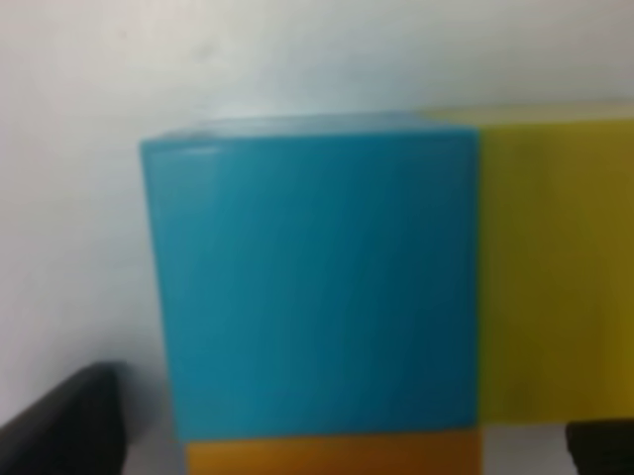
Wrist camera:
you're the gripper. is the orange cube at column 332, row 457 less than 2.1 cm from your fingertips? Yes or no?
No
